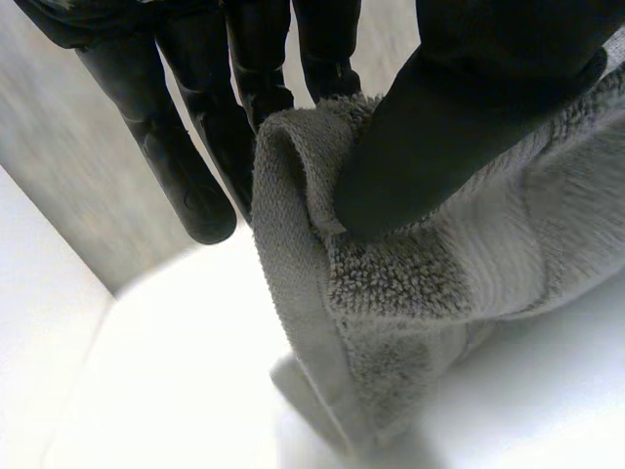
the surface at (101, 209) vs the surface at (0, 228) nearer - the surface at (0, 228)
viewer distance to the surface at (68, 155) - 0.651 metres
the surface at (211, 425) camera distance - 0.334 metres
distance camera to the surface at (263, 435) - 0.300 metres
depth to the surface at (114, 429) - 0.393 metres
